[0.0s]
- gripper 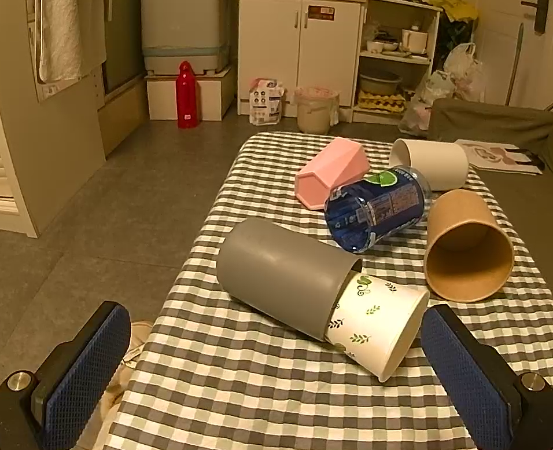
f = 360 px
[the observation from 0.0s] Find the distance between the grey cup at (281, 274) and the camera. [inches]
About 10.0 inches.
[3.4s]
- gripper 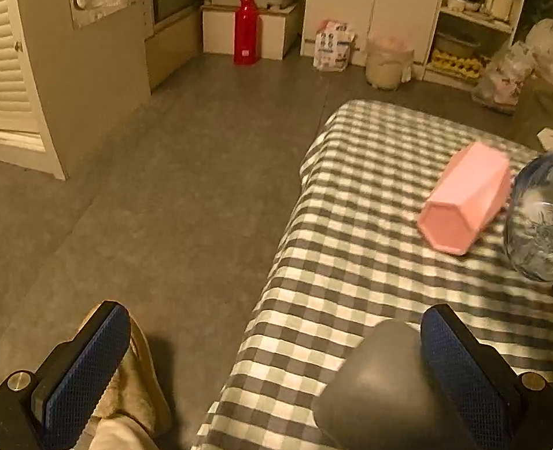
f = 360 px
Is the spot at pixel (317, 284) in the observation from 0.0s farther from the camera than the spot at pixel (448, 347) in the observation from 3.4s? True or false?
True.
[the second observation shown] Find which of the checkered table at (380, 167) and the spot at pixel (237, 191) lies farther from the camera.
The spot at pixel (237, 191).
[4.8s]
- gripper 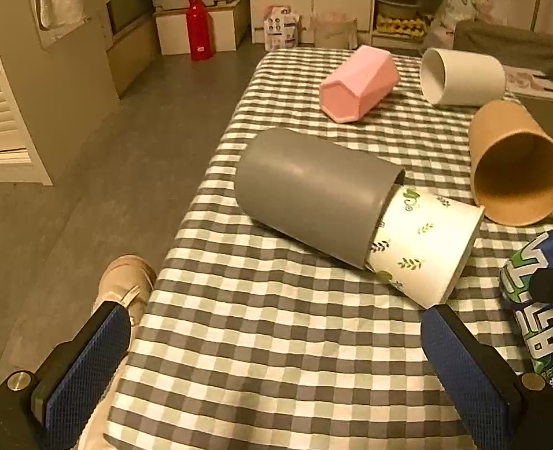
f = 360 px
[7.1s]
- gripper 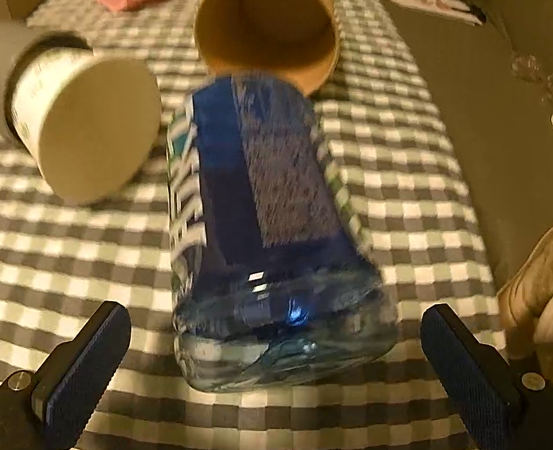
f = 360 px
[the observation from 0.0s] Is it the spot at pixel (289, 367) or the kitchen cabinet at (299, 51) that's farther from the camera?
The kitchen cabinet at (299, 51).
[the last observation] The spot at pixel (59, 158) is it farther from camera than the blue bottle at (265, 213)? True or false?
True.
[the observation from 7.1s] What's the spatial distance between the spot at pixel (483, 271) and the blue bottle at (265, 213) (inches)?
About 5.4 inches.
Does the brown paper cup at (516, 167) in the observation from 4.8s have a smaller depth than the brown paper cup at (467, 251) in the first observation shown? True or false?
True.
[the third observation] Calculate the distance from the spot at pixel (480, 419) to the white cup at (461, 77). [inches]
About 15.5 inches.
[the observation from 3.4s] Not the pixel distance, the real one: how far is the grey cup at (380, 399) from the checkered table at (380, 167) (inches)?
About 9.9 inches.
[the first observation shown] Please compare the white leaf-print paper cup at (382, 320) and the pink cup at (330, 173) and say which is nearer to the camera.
The white leaf-print paper cup.
